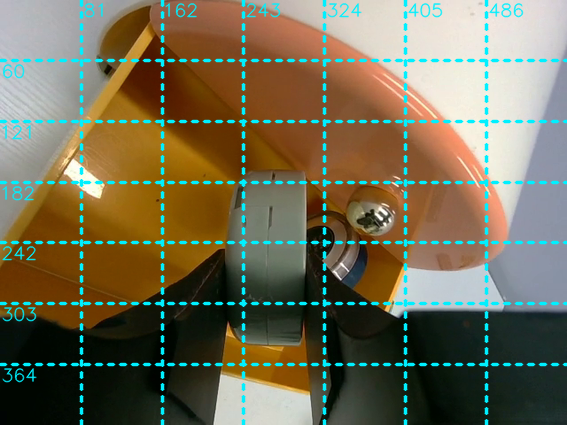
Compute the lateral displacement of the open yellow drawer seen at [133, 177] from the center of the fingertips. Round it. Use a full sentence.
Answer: For the fingers to line up with the open yellow drawer seen at [133, 177], the hand should shift 8 cm left.
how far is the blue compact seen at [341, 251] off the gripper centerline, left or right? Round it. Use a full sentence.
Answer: The lateral offset of the blue compact seen at [341, 251] from the gripper fingertips is 5 cm right.
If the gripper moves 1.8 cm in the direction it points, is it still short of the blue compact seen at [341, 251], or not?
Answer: yes
